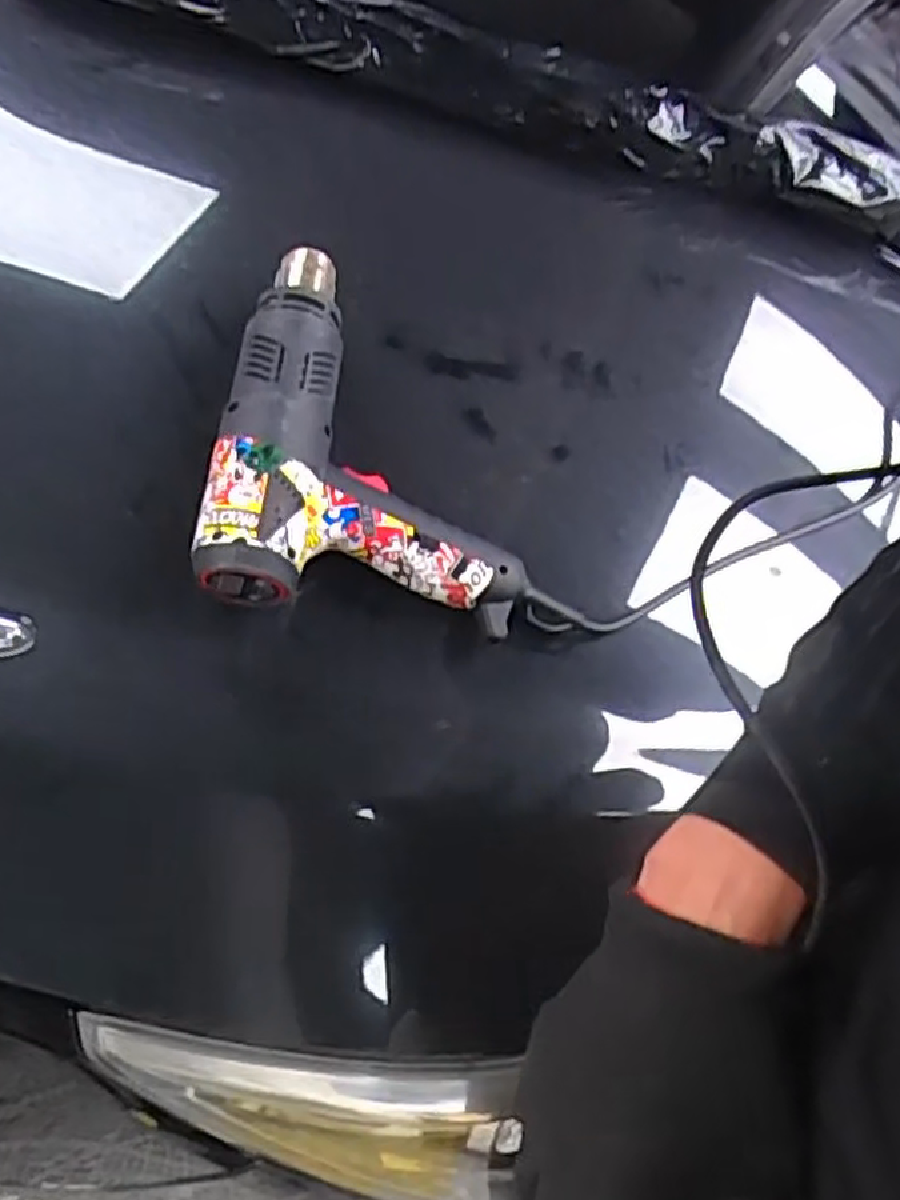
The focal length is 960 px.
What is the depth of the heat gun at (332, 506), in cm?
56.4
